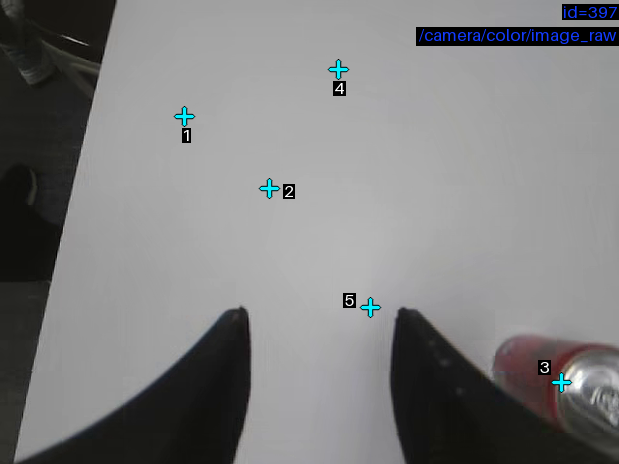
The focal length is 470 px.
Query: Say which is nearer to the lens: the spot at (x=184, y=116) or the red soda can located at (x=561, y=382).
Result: The closer one is the red soda can located at (x=561, y=382).
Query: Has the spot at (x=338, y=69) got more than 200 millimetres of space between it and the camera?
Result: Yes
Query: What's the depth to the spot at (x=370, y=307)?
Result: Estimated at 392 millimetres.
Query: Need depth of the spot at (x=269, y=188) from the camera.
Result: That's 427 millimetres.
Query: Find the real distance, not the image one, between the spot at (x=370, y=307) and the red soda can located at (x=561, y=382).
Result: The distance is about 168 millimetres.
